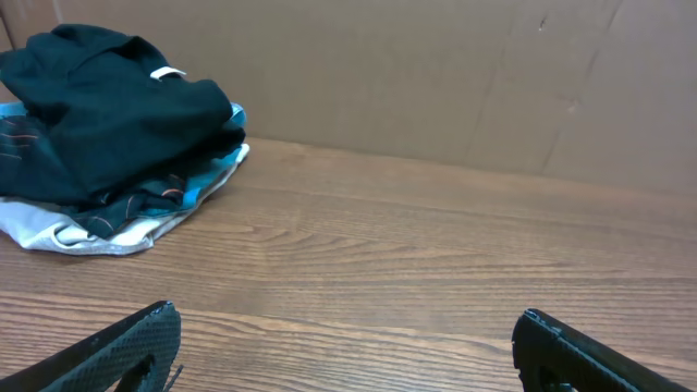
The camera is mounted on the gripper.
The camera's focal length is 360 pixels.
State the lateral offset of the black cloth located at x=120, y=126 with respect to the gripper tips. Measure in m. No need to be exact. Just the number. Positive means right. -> -0.20
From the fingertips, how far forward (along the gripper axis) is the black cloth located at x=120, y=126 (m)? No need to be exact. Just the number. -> 0.23
